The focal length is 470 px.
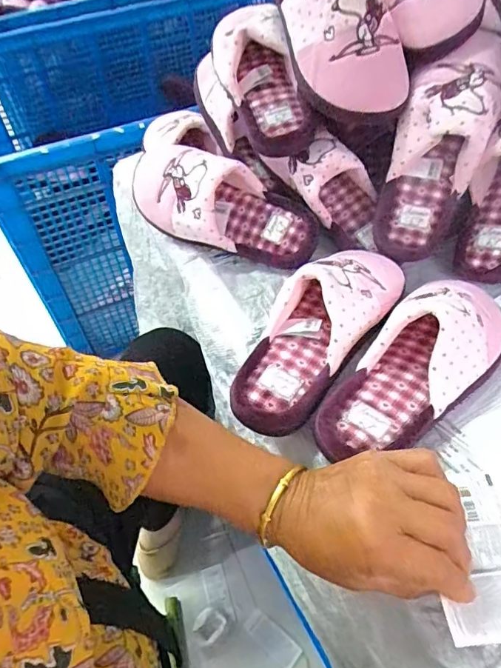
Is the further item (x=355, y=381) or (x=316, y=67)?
(x=316, y=67)

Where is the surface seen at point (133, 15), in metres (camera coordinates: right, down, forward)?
(-0.322, -0.877, 1.288)

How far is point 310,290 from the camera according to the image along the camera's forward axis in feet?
1.601

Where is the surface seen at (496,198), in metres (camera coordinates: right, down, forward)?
(0.269, -0.147, 0.519)

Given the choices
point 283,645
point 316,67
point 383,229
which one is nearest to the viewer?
point 316,67

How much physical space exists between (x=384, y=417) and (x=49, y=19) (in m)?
1.335

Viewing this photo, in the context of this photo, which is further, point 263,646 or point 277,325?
point 263,646

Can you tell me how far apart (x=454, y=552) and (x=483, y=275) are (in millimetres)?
322

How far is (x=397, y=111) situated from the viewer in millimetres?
494

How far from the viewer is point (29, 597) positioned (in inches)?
8.72

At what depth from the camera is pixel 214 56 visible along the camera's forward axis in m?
0.597

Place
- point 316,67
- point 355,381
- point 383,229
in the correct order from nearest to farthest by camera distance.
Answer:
1. point 355,381
2. point 316,67
3. point 383,229

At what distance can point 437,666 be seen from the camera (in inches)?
12.20

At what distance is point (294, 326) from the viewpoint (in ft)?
1.468

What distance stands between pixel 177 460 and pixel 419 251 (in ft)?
1.158

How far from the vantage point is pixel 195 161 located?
21.21 inches

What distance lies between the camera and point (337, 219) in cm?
56.0

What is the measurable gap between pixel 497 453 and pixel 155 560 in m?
0.607

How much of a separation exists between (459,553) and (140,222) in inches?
21.34

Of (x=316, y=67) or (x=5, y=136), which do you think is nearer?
(x=316, y=67)

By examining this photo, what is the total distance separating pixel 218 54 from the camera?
0.598 m

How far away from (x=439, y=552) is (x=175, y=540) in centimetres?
63.2

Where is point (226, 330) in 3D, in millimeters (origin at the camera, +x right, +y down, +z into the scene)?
(-26, -4, 499)
